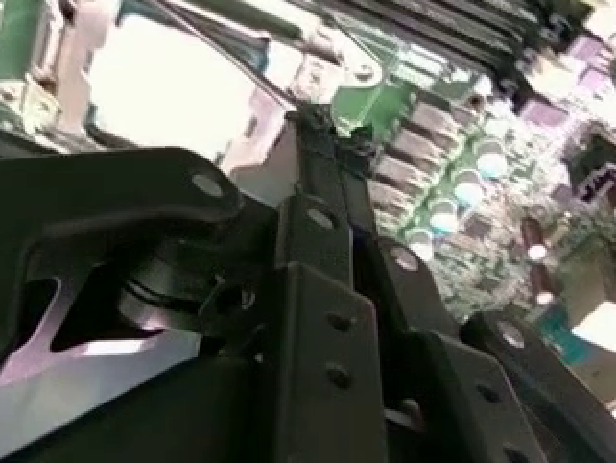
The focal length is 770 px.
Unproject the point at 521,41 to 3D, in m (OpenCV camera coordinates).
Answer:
(0.054, -0.048, 0.196)

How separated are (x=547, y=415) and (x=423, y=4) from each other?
11.8cm

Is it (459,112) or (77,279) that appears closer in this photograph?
(77,279)

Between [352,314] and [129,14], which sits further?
[129,14]

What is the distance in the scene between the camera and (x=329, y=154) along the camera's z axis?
0.486 ft

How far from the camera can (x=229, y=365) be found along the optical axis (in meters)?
0.086

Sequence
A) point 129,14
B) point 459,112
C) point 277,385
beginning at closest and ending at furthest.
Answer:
point 277,385 → point 129,14 → point 459,112

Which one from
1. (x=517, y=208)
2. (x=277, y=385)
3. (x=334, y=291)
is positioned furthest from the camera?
(x=517, y=208)

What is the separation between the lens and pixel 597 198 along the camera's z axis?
0.223 m

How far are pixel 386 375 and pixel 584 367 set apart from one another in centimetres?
18.2

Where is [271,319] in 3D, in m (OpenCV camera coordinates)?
(-0.004, 0.011, 0.092)

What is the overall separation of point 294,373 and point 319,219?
44 millimetres

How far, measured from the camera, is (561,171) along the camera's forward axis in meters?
0.231

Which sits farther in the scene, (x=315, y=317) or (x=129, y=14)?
(x=129, y=14)

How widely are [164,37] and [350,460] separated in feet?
0.511

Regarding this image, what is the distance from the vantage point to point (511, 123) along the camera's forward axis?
0.221m

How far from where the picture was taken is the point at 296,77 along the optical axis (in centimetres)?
21.1

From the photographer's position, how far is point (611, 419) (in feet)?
0.365

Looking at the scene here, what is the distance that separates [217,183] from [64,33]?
117 millimetres

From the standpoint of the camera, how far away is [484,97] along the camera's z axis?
0.216m

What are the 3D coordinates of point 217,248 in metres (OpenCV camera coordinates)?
(-0.013, 0.002, 0.109)

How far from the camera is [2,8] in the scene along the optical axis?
20.9cm
